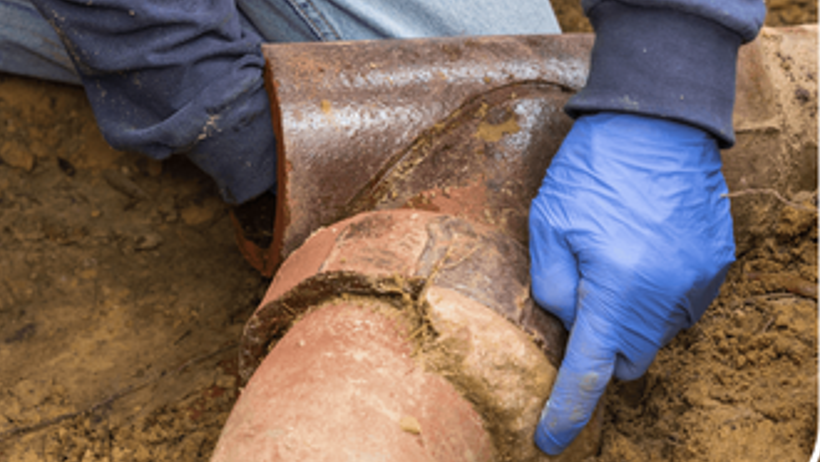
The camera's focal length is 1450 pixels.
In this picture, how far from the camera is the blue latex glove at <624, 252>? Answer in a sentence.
In camera coordinates, the blue latex glove at <624, 252> has a depth of 70.3 cm.
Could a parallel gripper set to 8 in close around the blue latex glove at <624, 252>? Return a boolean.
true
